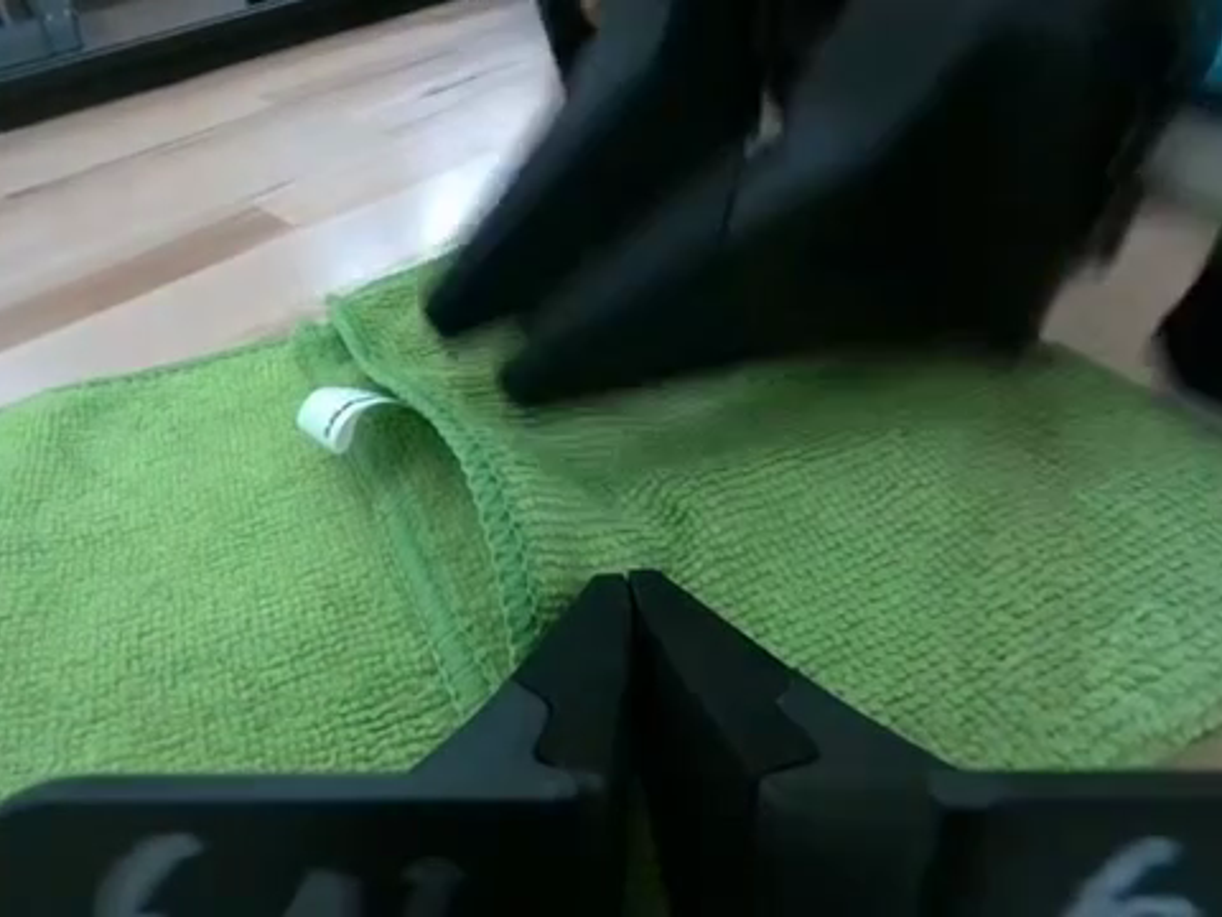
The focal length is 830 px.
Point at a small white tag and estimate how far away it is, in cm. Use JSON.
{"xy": [337, 416], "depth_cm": 14.8}
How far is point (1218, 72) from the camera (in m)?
0.11
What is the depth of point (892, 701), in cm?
10.4
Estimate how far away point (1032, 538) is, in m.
0.12
